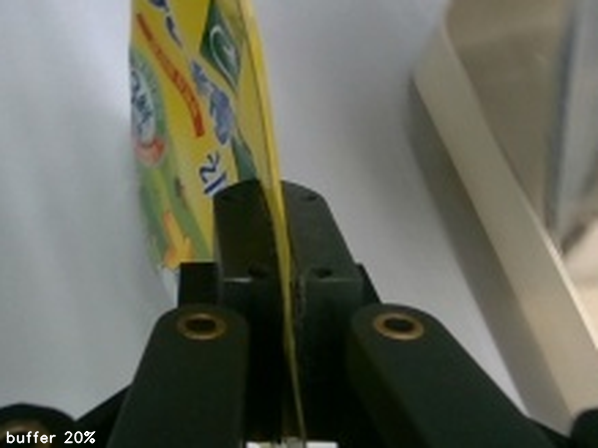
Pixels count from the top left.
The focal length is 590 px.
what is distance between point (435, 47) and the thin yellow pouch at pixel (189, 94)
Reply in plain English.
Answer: As the crow flies, point (435, 47) to the thin yellow pouch at pixel (189, 94) is 6.8 in.
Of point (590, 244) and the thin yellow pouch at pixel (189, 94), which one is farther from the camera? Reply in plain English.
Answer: Of the thin yellow pouch at pixel (189, 94) and point (590, 244), the one with the larger depth is point (590, 244).
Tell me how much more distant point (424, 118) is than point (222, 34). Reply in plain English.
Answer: Seen from the camera, point (424, 118) lies further off than point (222, 34) by about 8.4 in.
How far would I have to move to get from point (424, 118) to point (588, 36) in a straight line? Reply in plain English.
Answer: In the real scene, point (424, 118) and point (588, 36) are separated by 6.4 in, point to point.
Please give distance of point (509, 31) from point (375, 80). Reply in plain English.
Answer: The estimated distance from point (375, 80) to point (509, 31) is 3.1 in.
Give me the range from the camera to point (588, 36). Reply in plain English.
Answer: The distance from the camera to point (588, 36) is 6.1 in.
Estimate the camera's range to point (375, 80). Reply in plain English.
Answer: By my estimate, point (375, 80) is 12.4 in from the camera.
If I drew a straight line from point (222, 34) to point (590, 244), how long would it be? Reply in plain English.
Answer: The distance from point (222, 34) to point (590, 244) is 10.4 in.
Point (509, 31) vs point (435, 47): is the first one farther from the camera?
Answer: yes
